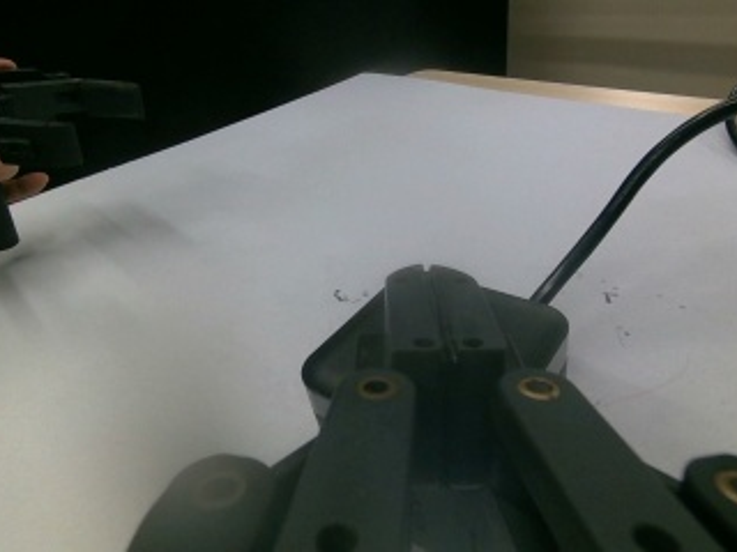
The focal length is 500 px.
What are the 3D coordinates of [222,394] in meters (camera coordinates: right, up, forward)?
(-0.064, -0.052, 0.221)

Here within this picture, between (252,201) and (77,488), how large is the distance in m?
0.231

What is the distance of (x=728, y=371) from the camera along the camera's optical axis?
0.180 metres

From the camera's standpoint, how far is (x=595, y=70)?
136.7 centimetres

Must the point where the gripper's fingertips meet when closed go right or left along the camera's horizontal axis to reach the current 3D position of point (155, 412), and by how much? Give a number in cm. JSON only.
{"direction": "left", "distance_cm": 10.4}

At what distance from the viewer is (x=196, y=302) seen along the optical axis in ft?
0.925

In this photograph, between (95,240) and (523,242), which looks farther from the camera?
(95,240)

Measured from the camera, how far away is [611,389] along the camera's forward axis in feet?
0.603

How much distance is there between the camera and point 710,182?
285mm

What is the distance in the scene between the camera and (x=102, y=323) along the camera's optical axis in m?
0.283

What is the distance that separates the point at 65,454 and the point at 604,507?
8.87 inches

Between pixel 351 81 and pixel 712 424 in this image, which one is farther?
pixel 351 81

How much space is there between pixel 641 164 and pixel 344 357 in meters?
0.143

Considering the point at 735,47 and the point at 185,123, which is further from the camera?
the point at 735,47

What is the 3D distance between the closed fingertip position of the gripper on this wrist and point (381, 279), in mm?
155

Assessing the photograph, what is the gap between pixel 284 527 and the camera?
0.160 feet

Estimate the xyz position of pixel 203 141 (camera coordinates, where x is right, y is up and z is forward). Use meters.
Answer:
(-0.169, 0.139, 0.519)

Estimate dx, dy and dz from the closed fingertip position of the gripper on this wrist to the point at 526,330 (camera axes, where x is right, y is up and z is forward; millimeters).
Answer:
(31, -8, 22)

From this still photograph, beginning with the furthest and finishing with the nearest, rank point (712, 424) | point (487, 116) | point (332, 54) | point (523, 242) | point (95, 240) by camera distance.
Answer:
point (332, 54) → point (487, 116) → point (95, 240) → point (523, 242) → point (712, 424)

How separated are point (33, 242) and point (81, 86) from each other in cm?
13.3

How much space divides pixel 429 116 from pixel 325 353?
364mm

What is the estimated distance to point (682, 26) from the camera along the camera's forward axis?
1.187 meters

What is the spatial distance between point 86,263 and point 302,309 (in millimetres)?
182

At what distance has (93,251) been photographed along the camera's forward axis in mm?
357

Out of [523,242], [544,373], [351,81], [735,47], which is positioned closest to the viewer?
[544,373]

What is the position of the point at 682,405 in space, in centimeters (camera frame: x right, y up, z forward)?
(11.1, -4.6, 17.3)

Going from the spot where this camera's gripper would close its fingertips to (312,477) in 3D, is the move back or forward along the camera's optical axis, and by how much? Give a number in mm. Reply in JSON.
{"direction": "back", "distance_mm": 57}
